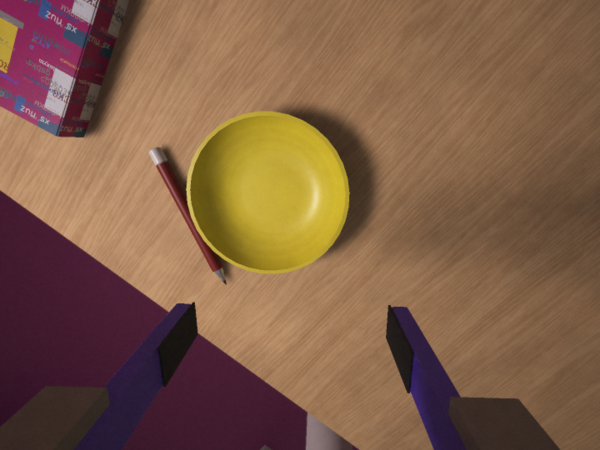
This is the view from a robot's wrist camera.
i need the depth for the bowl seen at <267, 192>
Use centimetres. 25.6cm
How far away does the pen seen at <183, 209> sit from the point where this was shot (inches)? 10.2in
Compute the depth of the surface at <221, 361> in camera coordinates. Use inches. 51.7in
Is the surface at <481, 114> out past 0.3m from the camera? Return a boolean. false
